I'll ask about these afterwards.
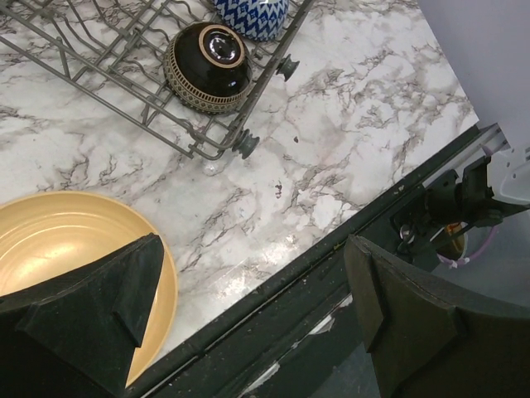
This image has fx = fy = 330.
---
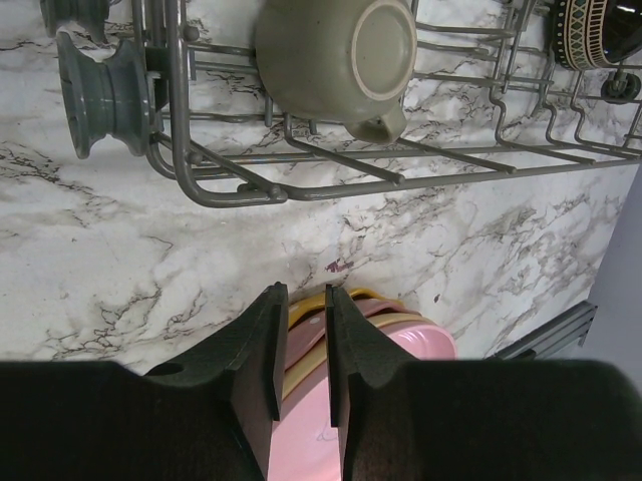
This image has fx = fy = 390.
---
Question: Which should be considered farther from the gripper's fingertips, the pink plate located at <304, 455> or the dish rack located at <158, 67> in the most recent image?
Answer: the pink plate

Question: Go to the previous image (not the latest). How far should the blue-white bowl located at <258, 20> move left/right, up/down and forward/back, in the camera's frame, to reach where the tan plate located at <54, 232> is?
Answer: 19.5 centimeters left, 27.5 centimeters down, 12.3 centimeters back

